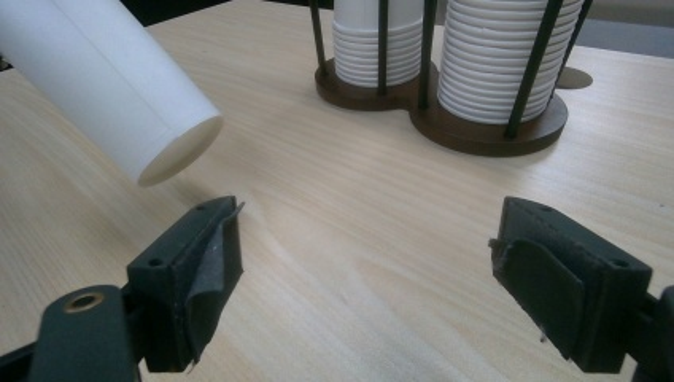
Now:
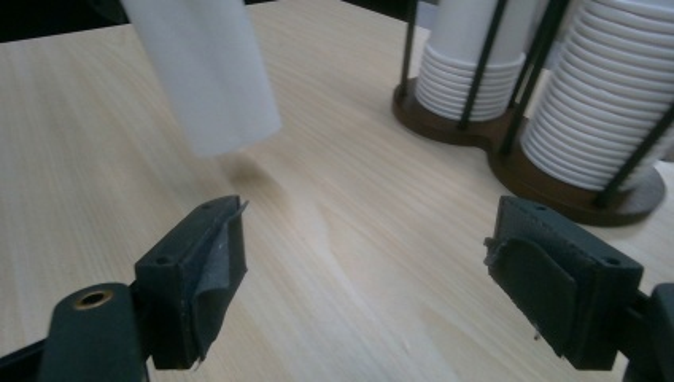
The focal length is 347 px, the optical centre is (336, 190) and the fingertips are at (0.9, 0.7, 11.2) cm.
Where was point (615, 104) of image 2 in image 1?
[499, 39]
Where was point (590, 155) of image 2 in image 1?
[491, 91]
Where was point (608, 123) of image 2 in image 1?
[497, 58]
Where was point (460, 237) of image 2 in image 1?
[390, 192]
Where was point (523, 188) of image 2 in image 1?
[444, 136]
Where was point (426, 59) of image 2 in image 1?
[336, 35]
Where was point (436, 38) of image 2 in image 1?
[339, 13]
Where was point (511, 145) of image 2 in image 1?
[426, 99]
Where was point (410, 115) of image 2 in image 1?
[334, 91]
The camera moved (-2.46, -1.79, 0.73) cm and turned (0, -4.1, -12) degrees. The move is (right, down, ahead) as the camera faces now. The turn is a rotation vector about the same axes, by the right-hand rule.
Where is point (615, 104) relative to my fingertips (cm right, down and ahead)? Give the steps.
Same point in image 1: (499, 39)
Lens distortion: small
Without the rotation = (499, 39) rotated by (0, 4.1, 12) degrees = (560, 74)
Shift in x = 560 - 615 = -55 px
Pixels from centre = 560 - 336 = 224 px
Depth = (focal length × move right - pixels from centre × move ahead) / shift = (347 × (-2.46) - 224 × 0.73) / (-55) = (-853.62 - 163.52) / (-55) = -1017.14 / (-55) = 18.5 cm
Right of the camera ≈ 15.1 cm
Down from the camera ≈ -4.7 cm
From the fingertips = (right, down, depth) - fingertips = (15.1, -4.7, 18.5) - (0.9, 0.7, 11.2) = (14.2, -5.4, 7.3) cm
Between the fingers? no
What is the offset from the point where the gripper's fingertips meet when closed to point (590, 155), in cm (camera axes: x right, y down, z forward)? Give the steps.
Same point in image 1: (491, 91)
Lens distortion: small
Without the rotation = (491, 91) rotated by (0, 4.1, 12) degrees = (540, 126)
Shift in x = 540 - 590 = -50 px
Pixels from centre = 540 - 336 = 204 px
Depth = (focal length × move right - pixels from centre × move ahead) / shift = (347 × (-2.46) - 204 × 0.73) / (-50) = (-853.62 - 148.92) / (-50) = -1002.54 / (-50) = 20.1 cm
Right of the camera ≈ 14.9 cm
Down from the camera ≈ -2.1 cm
From the fingertips = (right, down, depth) - fingertips = (14.9, -2.1, 20.1) - (0.9, 0.7, 11.2) = (14.0, -2.8, 8.9) cm
Between the fingers? no
